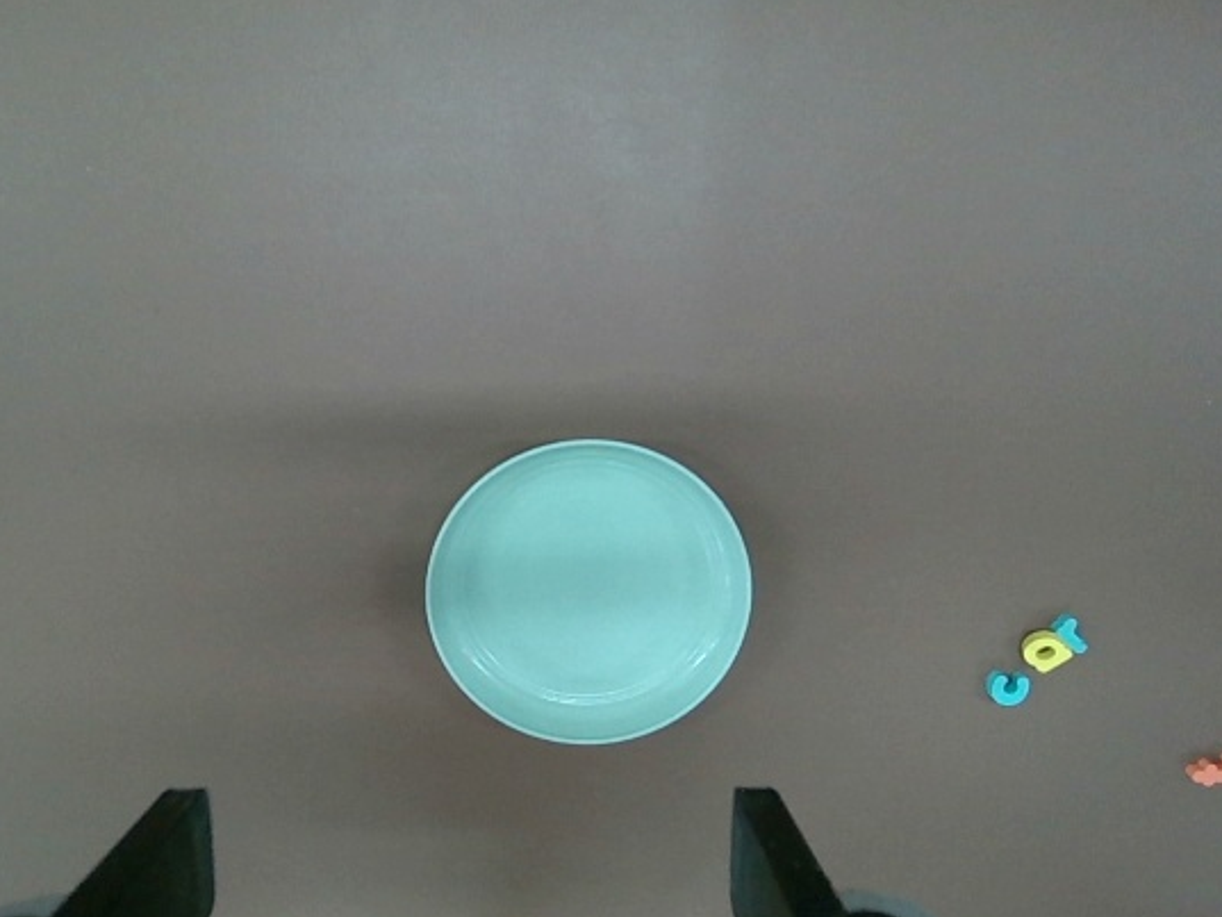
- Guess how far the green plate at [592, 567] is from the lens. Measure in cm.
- 55.5 cm.
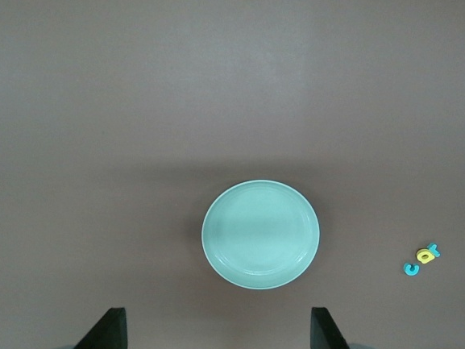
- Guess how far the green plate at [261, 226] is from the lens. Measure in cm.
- 54.3 cm.
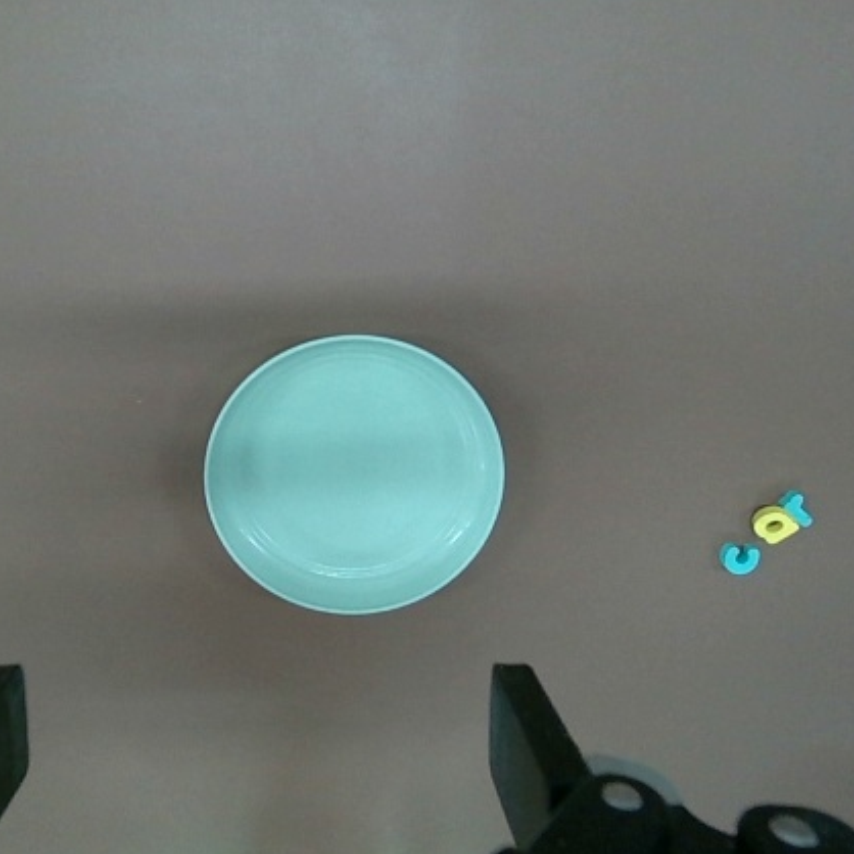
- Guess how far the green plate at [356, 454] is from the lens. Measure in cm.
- 54.2 cm.
